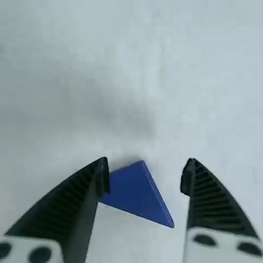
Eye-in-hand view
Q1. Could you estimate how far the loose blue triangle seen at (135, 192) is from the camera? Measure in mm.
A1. Around 149 mm

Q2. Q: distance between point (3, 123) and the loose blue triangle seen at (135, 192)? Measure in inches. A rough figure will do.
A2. Around 3 in

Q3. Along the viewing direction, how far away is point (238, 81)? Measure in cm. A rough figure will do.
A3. Around 13 cm

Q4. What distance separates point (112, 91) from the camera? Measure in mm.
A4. Around 132 mm

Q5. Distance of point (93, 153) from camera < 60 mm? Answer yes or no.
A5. No

